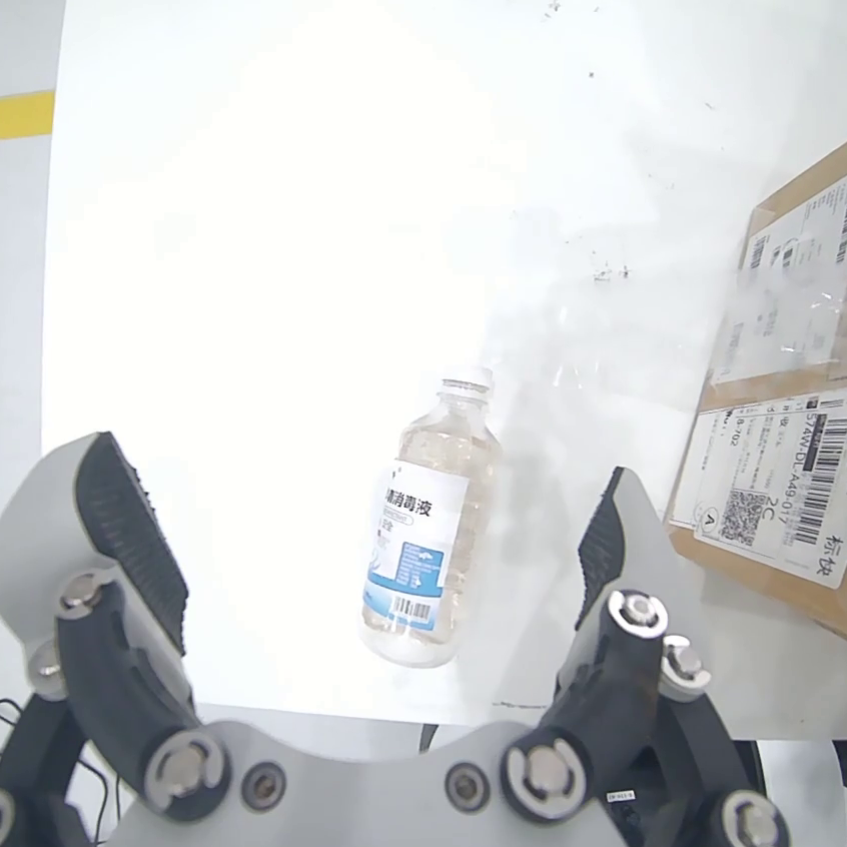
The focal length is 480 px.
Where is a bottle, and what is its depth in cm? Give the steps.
Location: (435, 516)
Edge pixels: (399, 663), (468, 368)
Span in pixels = sqrt((468 - 399)^2 + (663 - 368)^2) = 303 px
Real span ≈ 17.8 cm
Depth = focal length * real span / span in pixels = 480 * 17.8 / 303 = 28.2 cm
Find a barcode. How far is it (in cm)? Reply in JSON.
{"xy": [813, 509], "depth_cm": 20.1}
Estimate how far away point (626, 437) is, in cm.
32.2
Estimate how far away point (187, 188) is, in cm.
34.9
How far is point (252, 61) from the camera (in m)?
0.34
